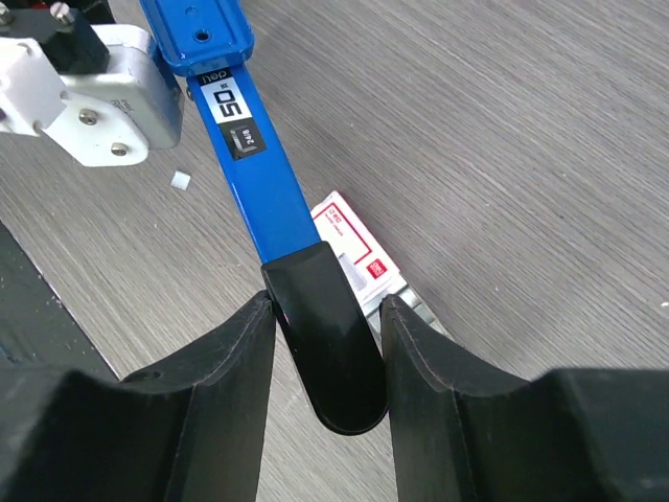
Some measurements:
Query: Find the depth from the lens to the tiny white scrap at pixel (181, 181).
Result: 30.8 centimeters.
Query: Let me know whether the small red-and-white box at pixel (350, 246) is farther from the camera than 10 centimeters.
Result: Yes.
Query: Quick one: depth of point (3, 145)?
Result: 35.3 centimeters.
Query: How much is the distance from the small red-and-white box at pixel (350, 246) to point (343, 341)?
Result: 13.6 centimeters.
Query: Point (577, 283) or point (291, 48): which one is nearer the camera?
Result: Point (577, 283).
